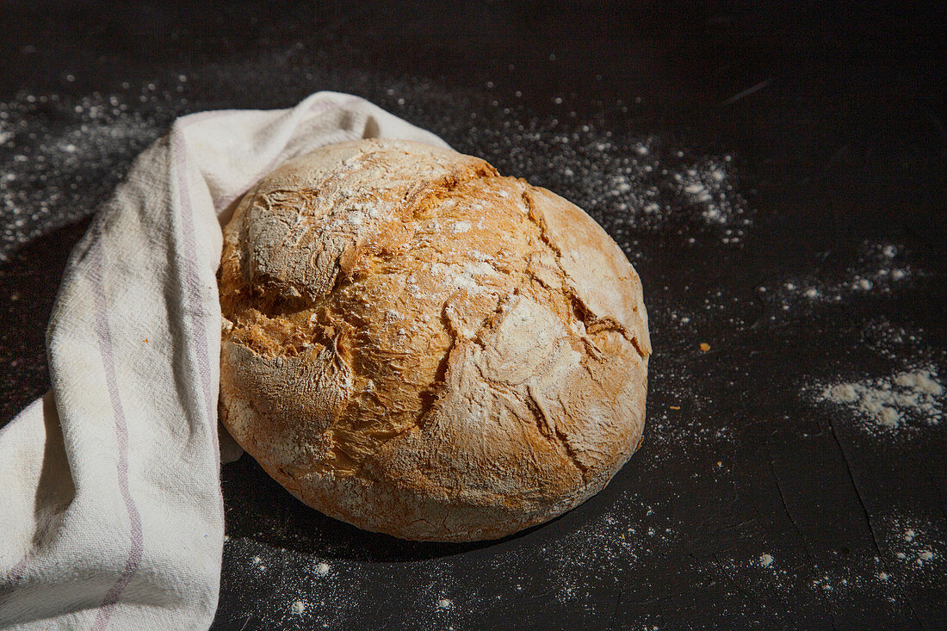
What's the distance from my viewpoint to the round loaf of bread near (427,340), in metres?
About 0.497 m
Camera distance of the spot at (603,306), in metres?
About 0.533 m
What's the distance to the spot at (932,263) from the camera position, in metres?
About 0.712 m
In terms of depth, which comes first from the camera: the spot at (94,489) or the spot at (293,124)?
The spot at (94,489)
